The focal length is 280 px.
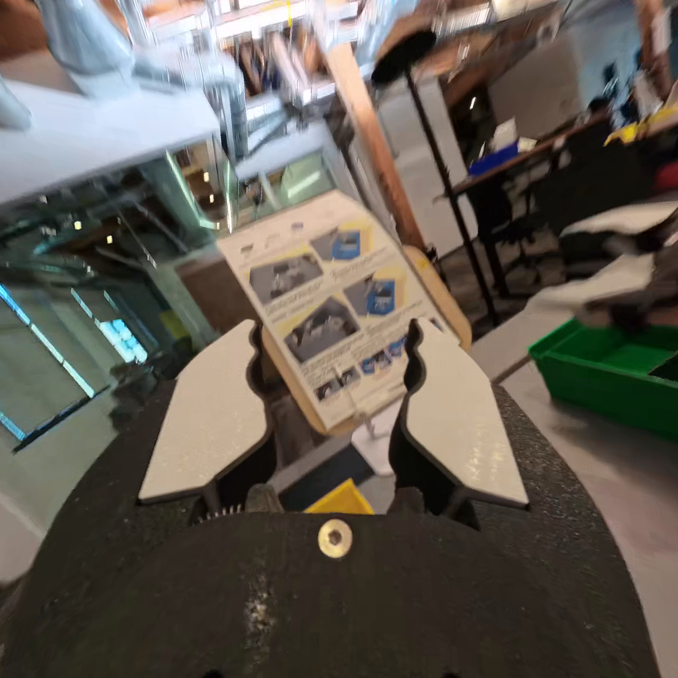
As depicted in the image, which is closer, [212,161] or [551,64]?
[212,161]

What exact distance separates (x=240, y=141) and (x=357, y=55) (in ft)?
4.79

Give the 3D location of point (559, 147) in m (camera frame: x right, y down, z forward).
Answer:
(1.813, -1.576, 2.335)

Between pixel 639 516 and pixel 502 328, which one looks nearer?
pixel 639 516

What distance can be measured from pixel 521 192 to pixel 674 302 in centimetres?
407.6

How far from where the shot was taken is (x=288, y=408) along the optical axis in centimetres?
269.3

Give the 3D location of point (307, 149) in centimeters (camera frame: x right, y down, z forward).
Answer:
(-42.4, -256.6, 386.0)

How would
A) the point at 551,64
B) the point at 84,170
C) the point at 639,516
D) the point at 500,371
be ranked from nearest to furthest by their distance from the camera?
the point at 639,516 < the point at 500,371 < the point at 84,170 < the point at 551,64

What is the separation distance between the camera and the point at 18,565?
219.8cm

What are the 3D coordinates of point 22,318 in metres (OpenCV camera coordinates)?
(-4.528, -0.296, 4.074)

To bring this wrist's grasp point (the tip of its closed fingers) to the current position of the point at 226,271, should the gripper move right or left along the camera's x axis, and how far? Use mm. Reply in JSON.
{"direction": "left", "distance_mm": 1157}

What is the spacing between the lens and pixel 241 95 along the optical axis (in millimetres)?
2409

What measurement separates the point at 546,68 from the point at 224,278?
6.67 m

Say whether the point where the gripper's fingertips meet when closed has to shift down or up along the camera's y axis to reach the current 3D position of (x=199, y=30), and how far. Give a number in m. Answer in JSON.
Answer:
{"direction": "up", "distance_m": 2.136}

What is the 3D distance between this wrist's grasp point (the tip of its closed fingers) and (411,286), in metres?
0.41

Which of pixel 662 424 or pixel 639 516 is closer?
pixel 639 516

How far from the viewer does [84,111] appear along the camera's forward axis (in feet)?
6.81

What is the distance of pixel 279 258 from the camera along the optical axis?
51.6 centimetres

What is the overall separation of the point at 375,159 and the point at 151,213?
11.891 ft

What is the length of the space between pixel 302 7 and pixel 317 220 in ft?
9.58

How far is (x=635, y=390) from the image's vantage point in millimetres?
355

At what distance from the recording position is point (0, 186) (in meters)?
1.98

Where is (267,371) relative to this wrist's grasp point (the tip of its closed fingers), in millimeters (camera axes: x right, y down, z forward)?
(-793, 369, 3032)

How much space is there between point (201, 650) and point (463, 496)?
0.167 ft

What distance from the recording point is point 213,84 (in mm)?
2207

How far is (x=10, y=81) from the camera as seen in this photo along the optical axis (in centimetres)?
193.4

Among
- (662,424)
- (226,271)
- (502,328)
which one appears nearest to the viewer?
(662,424)
